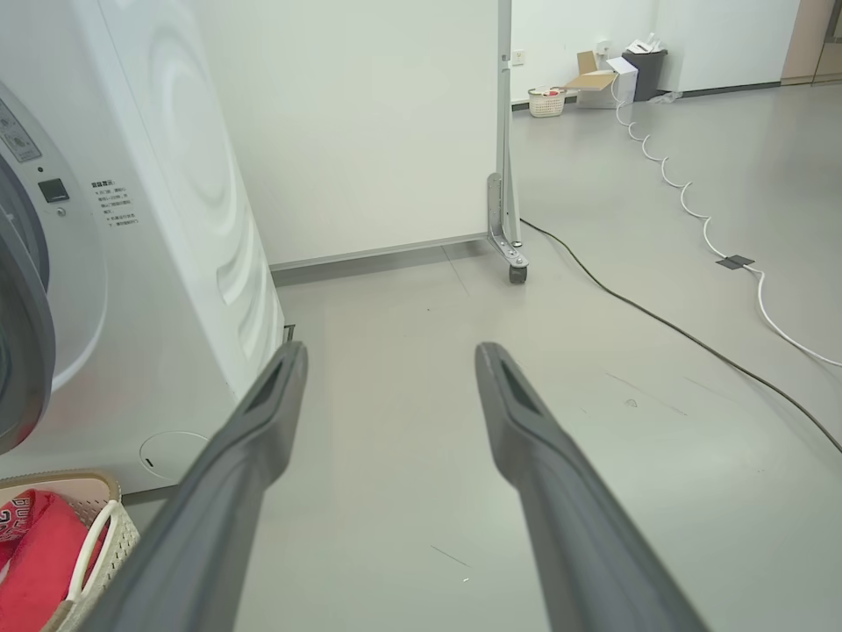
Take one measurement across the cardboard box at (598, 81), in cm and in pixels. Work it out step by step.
Physical size ~ 35.3 cm
Opposite edges: (577, 77), (634, 90)
Size in pixels = sqrt((634 - 577)**2 + (90 - 77)**2) = 58 px
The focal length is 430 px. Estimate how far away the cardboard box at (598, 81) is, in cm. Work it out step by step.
Distance = focal length * physical size / size in pixels = 430 * 35.3 / 58 = 261.7 cm
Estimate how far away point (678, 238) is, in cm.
110.3
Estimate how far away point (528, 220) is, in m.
1.32
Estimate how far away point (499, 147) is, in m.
0.95
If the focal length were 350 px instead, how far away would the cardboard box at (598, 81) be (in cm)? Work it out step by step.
Distance = focal length * physical size / size in pixels = 350 * 35.3 / 58 = 213.0 cm
